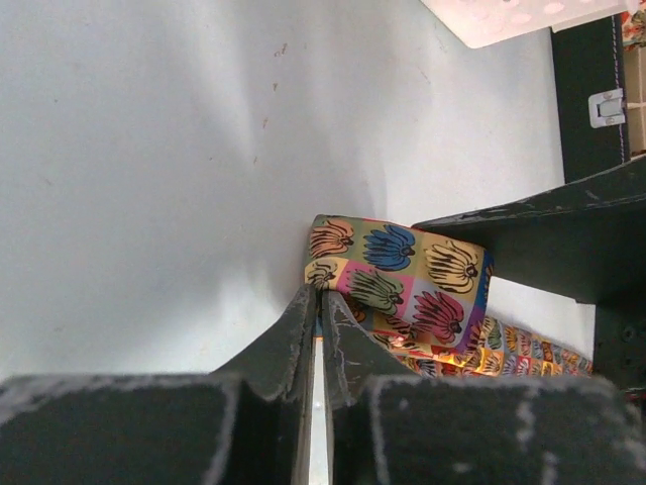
With respect to the fingers, the fabric at (643, 25) is located on the right.
Along where the gripper points, the separation between its tips and the fabric at (643, 25) is 257 mm.
